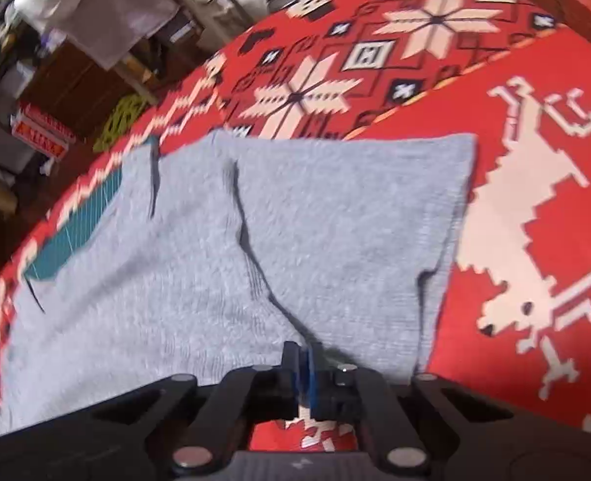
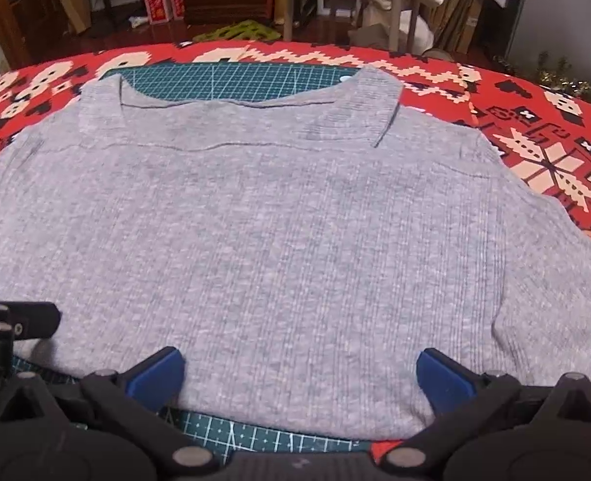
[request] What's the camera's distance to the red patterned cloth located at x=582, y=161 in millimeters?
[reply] 239
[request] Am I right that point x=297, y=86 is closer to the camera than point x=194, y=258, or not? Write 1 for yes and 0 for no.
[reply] 0
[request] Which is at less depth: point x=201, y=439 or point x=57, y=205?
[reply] point x=201, y=439
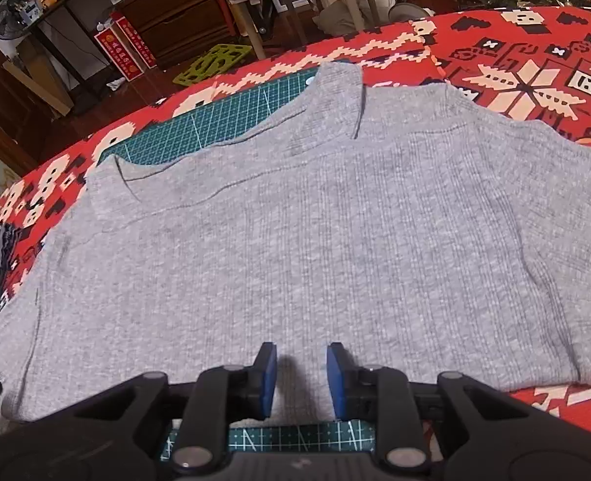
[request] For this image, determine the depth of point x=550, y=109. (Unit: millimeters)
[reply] 207
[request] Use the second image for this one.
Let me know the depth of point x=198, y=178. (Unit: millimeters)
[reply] 210
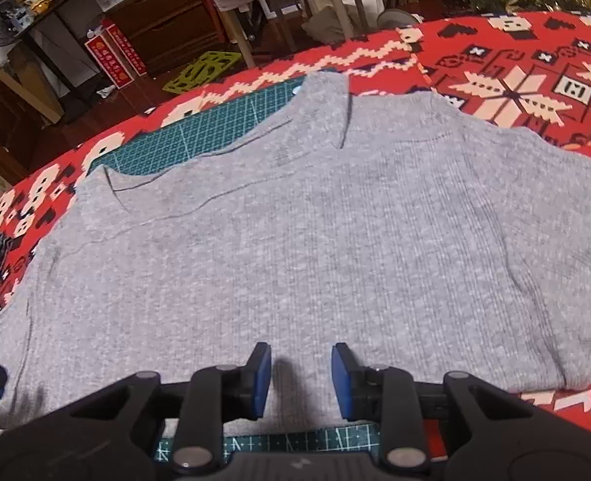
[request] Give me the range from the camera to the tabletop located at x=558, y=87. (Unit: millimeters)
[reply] 223
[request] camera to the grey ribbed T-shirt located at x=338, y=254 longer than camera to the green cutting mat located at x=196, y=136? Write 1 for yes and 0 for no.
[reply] 0
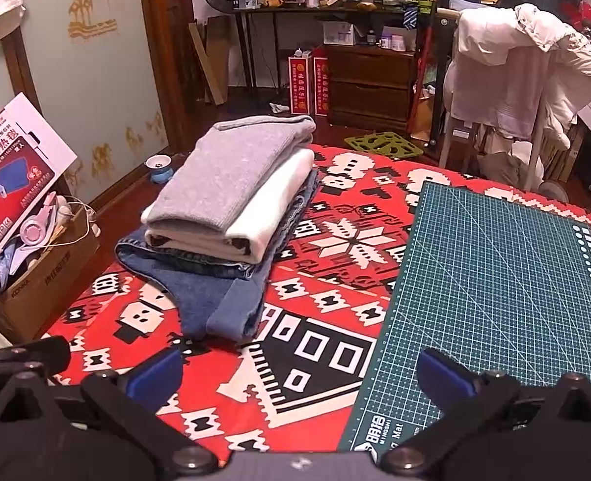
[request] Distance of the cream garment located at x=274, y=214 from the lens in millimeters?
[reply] 382
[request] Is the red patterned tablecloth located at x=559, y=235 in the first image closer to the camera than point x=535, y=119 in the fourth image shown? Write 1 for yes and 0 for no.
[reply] 1
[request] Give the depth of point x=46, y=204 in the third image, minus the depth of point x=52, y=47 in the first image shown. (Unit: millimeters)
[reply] -897
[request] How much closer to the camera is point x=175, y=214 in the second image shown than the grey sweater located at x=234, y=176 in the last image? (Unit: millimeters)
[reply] 183
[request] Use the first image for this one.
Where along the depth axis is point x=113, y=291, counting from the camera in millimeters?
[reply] 266
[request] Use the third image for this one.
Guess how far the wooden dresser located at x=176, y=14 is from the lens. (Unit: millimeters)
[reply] 1485
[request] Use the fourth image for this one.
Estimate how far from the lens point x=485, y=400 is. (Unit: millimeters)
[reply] 72
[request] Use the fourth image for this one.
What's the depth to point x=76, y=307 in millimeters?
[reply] 254
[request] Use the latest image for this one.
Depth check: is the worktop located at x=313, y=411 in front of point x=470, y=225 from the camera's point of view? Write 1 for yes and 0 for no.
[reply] 1
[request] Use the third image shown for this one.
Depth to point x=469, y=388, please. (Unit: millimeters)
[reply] 76
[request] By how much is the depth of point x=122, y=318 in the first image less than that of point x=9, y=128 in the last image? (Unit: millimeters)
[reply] 624
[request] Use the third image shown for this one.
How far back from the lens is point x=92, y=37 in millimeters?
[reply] 1842
